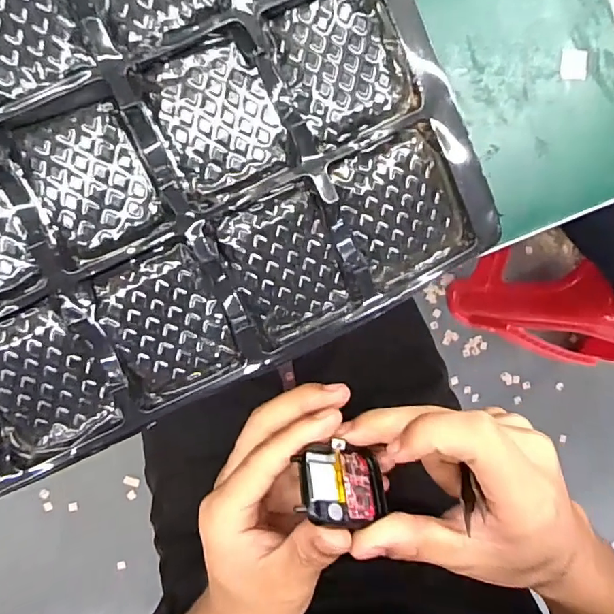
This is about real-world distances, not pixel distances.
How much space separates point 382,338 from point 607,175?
313 mm

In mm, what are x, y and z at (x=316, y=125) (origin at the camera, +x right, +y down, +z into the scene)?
(4, -67, 192)

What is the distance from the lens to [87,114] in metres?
0.178

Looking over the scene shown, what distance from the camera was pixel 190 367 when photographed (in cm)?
19.8

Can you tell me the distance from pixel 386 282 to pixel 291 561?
0.143 m

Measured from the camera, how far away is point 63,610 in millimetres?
1008

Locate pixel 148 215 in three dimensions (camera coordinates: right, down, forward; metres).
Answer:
(-0.057, -0.033, 0.186)

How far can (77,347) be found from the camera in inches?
7.50

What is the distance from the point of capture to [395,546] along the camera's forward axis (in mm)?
228

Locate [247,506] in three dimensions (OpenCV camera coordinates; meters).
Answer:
(-0.029, 0.097, 0.252)

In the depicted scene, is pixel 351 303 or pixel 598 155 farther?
pixel 598 155

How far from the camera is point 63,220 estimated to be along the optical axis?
0.599ft

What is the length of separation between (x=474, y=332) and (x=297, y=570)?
909mm

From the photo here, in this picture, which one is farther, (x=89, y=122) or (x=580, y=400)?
(x=580, y=400)

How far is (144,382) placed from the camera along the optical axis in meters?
0.196

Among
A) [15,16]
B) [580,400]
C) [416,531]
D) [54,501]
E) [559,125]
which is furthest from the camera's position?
[580,400]

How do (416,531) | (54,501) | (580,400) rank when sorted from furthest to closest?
(580,400)
(54,501)
(416,531)

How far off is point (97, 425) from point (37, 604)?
1.066 meters

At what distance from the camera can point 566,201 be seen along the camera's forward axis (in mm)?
314

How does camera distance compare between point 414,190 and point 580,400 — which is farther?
point 580,400

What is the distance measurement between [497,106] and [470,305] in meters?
0.772

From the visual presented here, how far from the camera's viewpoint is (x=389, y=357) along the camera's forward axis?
1.924ft

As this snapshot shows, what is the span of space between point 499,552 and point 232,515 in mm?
126
